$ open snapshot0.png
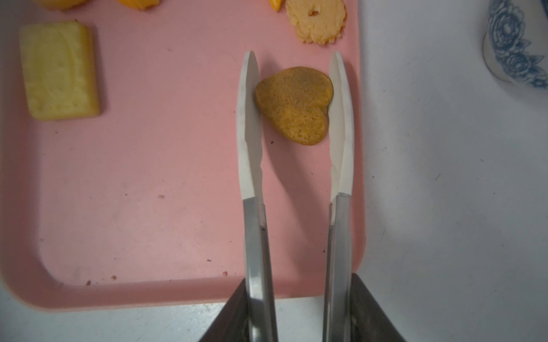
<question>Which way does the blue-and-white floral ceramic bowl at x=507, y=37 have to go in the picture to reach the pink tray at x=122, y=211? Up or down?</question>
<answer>down</answer>
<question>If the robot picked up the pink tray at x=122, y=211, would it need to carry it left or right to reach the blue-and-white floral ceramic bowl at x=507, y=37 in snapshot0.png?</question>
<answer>right</answer>
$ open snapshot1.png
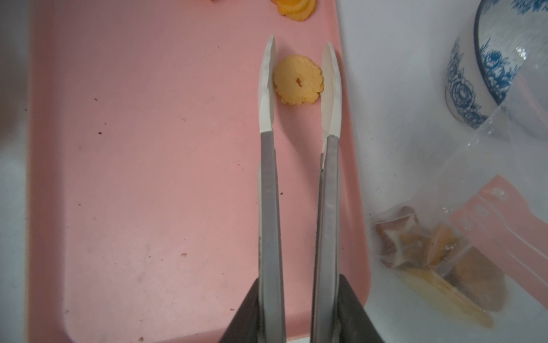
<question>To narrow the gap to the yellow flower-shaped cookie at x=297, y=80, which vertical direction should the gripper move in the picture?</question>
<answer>up</answer>
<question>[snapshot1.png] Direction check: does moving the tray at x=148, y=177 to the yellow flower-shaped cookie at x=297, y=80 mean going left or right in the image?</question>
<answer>right</answer>
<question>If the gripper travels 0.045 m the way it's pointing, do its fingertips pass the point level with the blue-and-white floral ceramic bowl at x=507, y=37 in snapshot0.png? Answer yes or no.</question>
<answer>no</answer>
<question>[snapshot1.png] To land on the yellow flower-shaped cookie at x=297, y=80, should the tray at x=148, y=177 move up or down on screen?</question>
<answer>up</answer>
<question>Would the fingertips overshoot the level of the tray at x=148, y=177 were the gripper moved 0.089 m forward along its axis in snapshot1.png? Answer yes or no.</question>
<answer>yes</answer>
